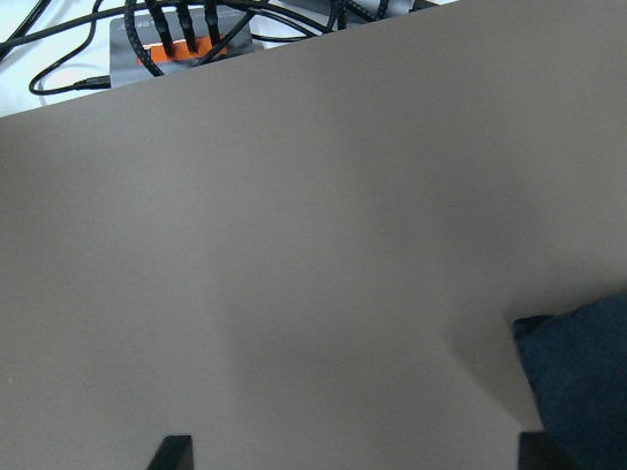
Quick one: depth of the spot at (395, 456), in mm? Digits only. 231
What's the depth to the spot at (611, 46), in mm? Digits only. 309
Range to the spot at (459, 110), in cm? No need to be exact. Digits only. 29
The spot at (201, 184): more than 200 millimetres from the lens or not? Yep
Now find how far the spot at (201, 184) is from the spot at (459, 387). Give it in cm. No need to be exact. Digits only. 16
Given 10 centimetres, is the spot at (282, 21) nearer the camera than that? Nope
